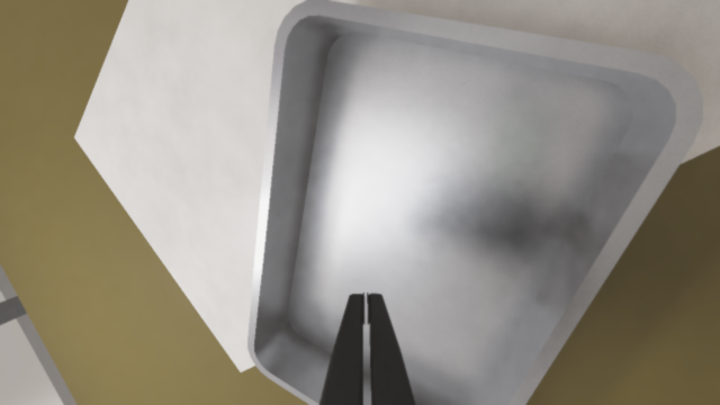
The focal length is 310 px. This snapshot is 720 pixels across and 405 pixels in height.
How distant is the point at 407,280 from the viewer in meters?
0.190

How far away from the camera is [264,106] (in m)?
0.200

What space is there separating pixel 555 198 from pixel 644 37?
0.225 feet

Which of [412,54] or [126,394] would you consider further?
[126,394]

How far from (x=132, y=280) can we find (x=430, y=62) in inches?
14.41

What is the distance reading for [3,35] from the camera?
0.993 ft

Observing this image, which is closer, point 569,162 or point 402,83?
point 569,162

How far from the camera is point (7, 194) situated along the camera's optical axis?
405 millimetres

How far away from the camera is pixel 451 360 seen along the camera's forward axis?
0.193m

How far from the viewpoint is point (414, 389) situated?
21.2cm

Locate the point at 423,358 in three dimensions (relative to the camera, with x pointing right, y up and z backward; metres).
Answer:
(0.041, -0.100, -0.201)

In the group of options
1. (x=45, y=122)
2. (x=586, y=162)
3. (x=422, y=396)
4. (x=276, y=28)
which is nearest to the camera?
(x=586, y=162)

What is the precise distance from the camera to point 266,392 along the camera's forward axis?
291mm

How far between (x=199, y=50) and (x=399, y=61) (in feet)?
0.464

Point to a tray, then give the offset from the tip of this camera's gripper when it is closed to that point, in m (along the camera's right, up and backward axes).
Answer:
(451,192), offset (0.045, 0.050, -0.014)

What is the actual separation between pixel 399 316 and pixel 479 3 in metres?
0.174

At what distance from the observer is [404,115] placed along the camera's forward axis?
0.162 meters

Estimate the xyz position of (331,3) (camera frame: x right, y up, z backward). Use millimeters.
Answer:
(-11, 79, -125)
